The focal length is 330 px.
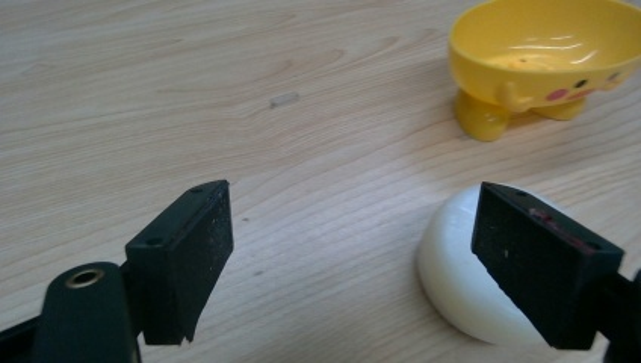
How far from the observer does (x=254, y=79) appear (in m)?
0.238

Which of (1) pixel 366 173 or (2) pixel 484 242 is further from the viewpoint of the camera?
(1) pixel 366 173

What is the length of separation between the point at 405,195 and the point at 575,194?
0.099 m

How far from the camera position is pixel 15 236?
16.7 centimetres

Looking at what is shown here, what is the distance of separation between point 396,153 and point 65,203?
19.0 cm

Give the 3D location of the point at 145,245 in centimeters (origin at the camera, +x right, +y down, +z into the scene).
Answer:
(-3.4, 1.2, 6.3)

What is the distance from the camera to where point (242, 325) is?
0.146m

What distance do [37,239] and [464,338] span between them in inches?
8.41

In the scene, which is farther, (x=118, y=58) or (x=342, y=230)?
(x=118, y=58)

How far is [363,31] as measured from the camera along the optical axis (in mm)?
276

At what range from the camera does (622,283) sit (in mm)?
62

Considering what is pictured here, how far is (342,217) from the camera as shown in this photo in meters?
0.177

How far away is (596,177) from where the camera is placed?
194 mm

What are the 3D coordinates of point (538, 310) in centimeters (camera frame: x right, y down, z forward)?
(4.8, 2.9, 7.2)

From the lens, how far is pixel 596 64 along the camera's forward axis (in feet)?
0.671

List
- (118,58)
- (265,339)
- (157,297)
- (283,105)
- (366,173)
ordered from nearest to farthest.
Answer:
(157,297) → (265,339) → (366,173) → (283,105) → (118,58)

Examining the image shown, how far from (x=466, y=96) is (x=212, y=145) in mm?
162

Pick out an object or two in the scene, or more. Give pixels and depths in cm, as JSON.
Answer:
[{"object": "tiny pale fleck", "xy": [284, 99], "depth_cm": 22.7}]
